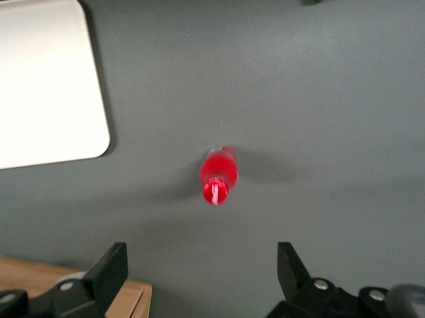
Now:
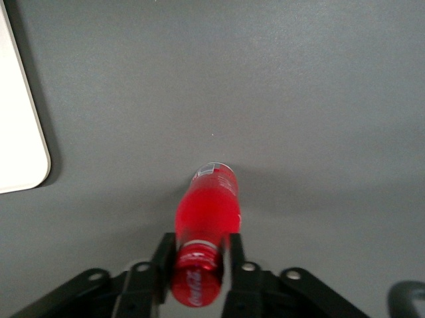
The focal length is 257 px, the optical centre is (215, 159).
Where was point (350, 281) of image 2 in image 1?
[310, 231]
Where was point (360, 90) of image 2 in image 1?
[321, 100]
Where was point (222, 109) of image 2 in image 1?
[228, 109]
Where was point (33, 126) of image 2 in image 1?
[99, 115]
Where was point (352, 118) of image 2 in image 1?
[314, 119]
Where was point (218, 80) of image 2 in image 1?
[227, 89]
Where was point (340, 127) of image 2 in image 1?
[306, 124]
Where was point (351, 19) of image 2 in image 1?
[316, 54]
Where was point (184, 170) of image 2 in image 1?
[200, 149]
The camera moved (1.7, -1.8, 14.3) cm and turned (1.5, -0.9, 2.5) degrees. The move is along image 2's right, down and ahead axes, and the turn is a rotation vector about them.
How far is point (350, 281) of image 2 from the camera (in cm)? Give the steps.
In image 1: (310, 231)
Lens distortion: small
Corrected for the turn = (310, 231) rotated by (-1.5, 0.9, -2.5) degrees = (319, 234)
Disparity in y = 234 - 281 = -47 px
Pixels from centre = 234 - 159 = 75 px
Depth = (focal length * move down - pixels from centre * move ahead) / disparity = (257 * (-1.8) - 75 * 14.3) / (-47) = (-462.6 - 1072.5) / (-47) = -1535.1 / (-47) = 32.7 cm
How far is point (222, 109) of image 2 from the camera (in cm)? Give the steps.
In image 1: (228, 109)
Lens distortion: small
Corrected for the turn = (228, 109) rotated by (-1.5, 0.9, -2.5) degrees = (230, 115)
Disparity in x = 230 - 222 = 8 px, too small to triangulate
Depth: about 28.6 cm
